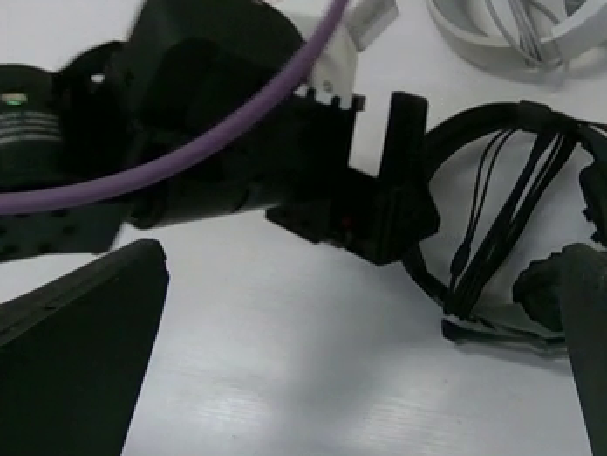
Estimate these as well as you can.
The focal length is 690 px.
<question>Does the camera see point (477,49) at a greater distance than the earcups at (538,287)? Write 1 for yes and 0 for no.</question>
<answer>1</answer>
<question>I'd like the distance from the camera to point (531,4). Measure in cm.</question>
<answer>Roughly 55.4 centimeters.</answer>
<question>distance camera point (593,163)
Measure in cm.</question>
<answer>It's about 44.2 centimeters away.</answer>
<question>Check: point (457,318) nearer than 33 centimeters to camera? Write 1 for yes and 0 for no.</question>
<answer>0</answer>
